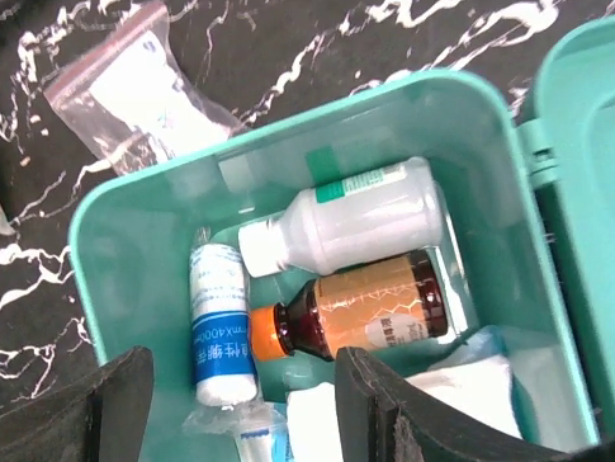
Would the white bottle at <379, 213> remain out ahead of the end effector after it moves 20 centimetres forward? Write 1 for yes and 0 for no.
0
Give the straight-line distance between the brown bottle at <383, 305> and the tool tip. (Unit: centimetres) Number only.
10.7
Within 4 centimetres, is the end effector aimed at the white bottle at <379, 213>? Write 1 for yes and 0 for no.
0
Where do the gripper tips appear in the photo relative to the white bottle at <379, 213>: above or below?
below
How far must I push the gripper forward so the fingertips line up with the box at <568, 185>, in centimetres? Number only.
3.9
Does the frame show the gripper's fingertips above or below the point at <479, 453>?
above
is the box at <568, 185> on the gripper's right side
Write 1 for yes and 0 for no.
1
